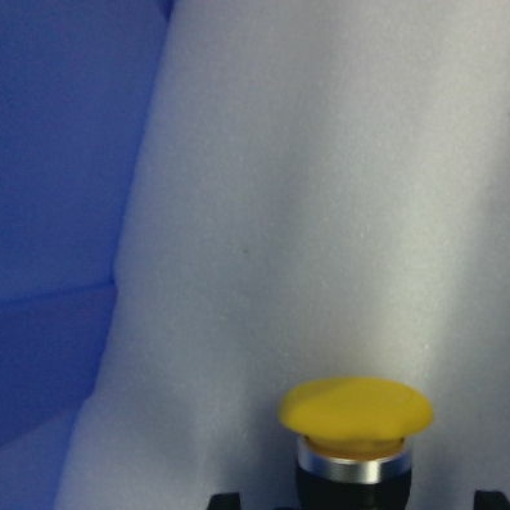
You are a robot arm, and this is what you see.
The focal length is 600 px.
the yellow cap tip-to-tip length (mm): 41
